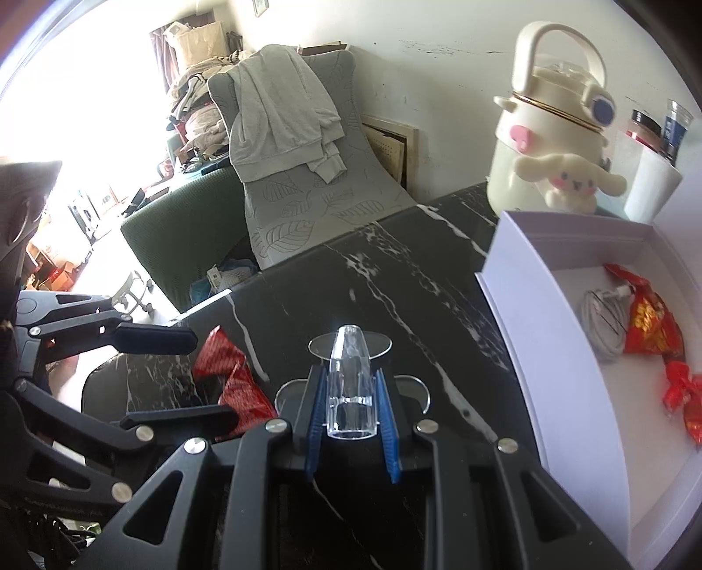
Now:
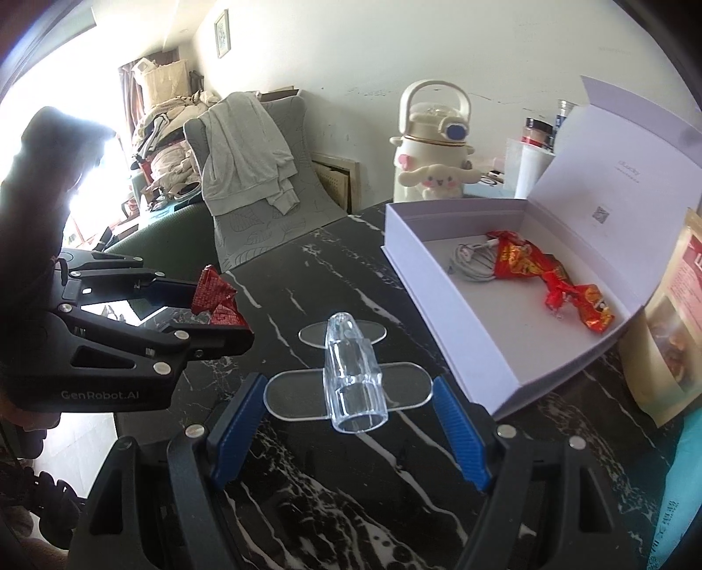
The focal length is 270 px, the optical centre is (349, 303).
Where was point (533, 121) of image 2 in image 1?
[641, 115]
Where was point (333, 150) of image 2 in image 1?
[387, 113]
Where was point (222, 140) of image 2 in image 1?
[254, 97]
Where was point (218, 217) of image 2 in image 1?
[249, 184]
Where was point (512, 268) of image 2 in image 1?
[645, 343]
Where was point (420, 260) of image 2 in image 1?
[568, 356]
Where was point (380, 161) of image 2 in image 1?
[444, 129]
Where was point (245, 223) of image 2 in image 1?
[280, 192]
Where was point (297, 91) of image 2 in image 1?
[345, 46]
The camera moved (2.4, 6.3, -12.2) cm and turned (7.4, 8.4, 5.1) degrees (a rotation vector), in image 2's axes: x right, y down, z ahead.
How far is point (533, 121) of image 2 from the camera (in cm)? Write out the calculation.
In image 1: (641, 115)
Lens distortion: too large to triangulate
Depth by eye ≈ 33.7 cm
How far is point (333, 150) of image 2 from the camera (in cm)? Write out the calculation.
In image 1: (387, 113)
Lens distortion: too large to triangulate
Depth by eye ≈ 92.6 cm
